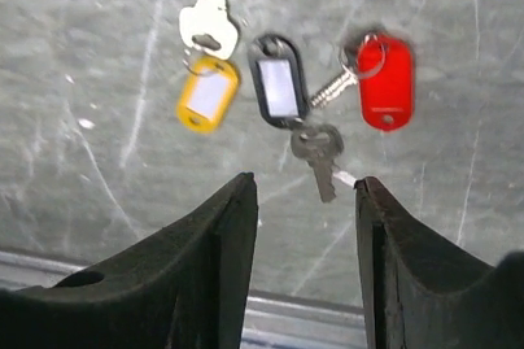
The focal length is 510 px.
After releasing the red tag at <384, 57>, which way in the camera image should the wrist move to get to the yellow-tagged key at <210, 87>, right or left?
a) right
b) left
-> b) left
Because of the red tag at <384, 57>, which side of the frame is the risky lane, right or left?
a) left
b) right
-> b) right
For the yellow-tagged key at <210, 87> to switch to the other side of the gripper, must it move right or left in the camera's view?
a) right
b) left
-> a) right
